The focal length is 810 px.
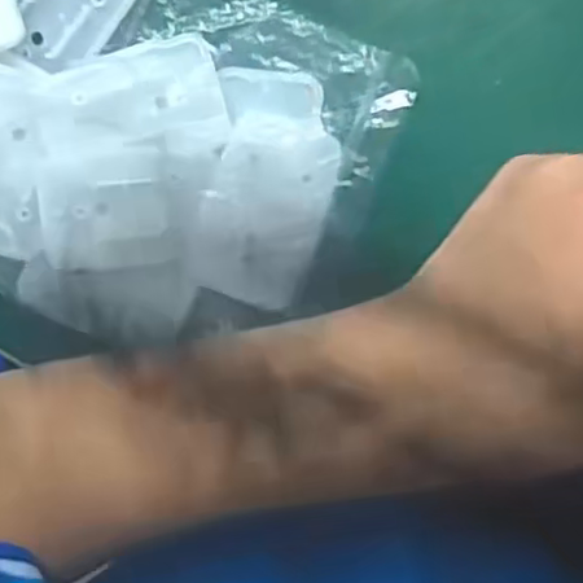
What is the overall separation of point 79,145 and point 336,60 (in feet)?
0.34

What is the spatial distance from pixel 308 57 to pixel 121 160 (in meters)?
0.08

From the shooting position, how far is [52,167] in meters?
0.31

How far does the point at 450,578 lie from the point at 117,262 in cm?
16.8

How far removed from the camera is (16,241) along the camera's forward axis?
0.31m

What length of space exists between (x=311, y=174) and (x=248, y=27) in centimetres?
6.1

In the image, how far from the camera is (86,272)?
1.046 feet

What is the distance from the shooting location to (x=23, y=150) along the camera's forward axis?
1.004 ft

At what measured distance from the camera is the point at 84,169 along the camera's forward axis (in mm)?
307

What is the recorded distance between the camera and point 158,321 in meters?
0.32

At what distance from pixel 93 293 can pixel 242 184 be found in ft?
0.25

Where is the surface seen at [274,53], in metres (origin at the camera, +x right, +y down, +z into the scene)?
(-0.007, -0.089, 0.302)

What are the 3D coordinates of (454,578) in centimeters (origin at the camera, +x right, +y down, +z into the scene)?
(4.6, 8.2, 23.5)

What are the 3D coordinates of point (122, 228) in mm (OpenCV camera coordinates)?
(-66, -25, 312)

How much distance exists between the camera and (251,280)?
306mm

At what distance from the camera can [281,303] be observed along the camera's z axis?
30.7cm

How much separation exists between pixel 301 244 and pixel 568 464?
138 mm

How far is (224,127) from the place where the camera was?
300 mm
